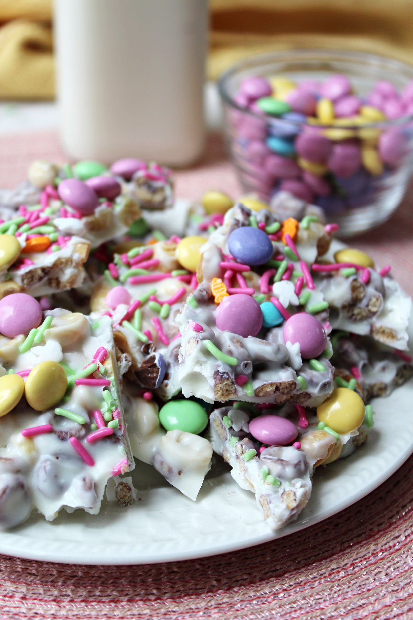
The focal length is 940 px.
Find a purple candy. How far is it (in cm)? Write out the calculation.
Position in the image: (305, 334)
Endpoints: (290, 316), (321, 353)
Apparent span = √((321 - 290)² + (353 - 316)²) = 48 px
Real span ≈ 1.3 cm
Depth = focal length · real span / apparent span = 940 · 1.3 / 48 = 25.5 cm
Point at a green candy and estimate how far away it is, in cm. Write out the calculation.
Position in the image: (183, 416)
Endpoints: (159, 413), (207, 420)
Apparent span = √((207 - 159)² + (420 - 413)²) = 49 px
Real span ≈ 1.3 cm
Depth = focal length · real span / apparent span = 940 · 1.3 / 49 = 24.9 cm
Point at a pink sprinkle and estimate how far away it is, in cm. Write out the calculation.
Position in the image: (148, 278)
Endpoints: (129, 280), (171, 276)
Apparent span = √((171 - 129)² + (280 - 276)²) = 42 px
Real span ≈ 1.3 cm
Depth = focal length · real span / apparent span = 940 · 1.3 / 42 = 29.1 cm
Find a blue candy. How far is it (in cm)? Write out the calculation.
Position in the image: (250, 245)
Endpoints: (229, 236), (272, 255)
Apparent span = √((272 - 229)² + (255 - 236)²) = 47 px
Real span ≈ 1.3 cm
Depth = focal length · real span / apparent span = 940 · 1.3 / 47 = 26.0 cm
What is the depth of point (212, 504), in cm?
23.8
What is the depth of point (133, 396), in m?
0.26
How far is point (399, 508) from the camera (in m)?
0.26
